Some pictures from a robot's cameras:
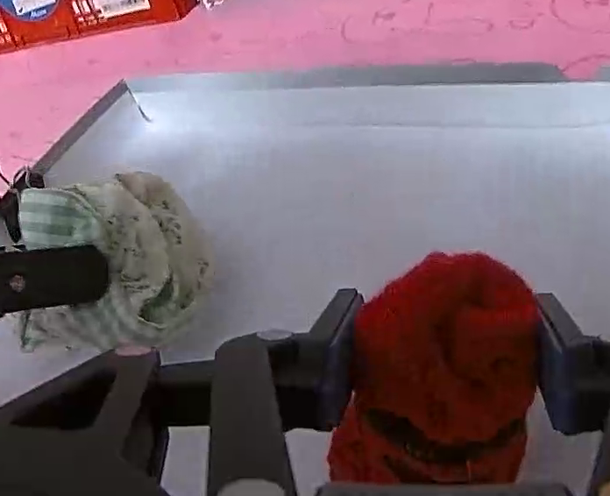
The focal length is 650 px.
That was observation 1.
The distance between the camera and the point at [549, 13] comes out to 34.1 cm.
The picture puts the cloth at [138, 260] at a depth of 21.9 cm.
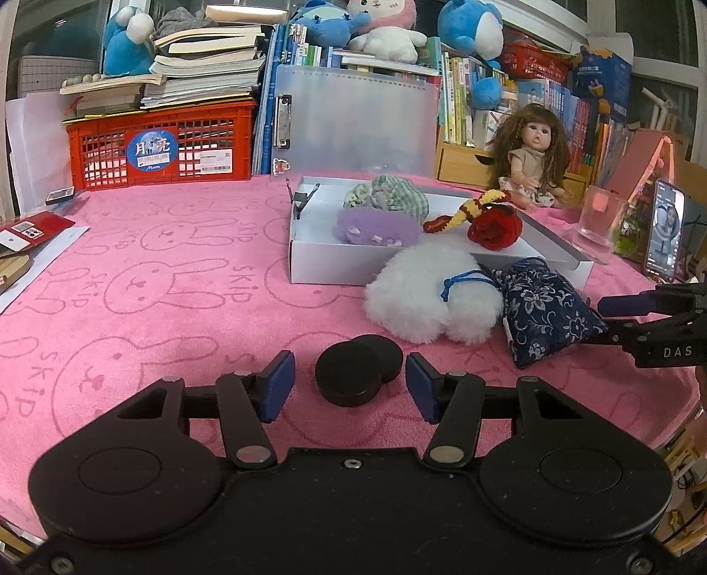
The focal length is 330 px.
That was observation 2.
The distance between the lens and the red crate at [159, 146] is 48.4 cm.
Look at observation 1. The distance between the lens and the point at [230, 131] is 34.7 cm.
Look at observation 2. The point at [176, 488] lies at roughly 4.4 cm from the camera.
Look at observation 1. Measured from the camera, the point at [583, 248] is 21.6 cm away.
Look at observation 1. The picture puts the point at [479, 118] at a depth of 27.7 cm.
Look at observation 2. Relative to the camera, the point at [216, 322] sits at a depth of 19.7 cm.
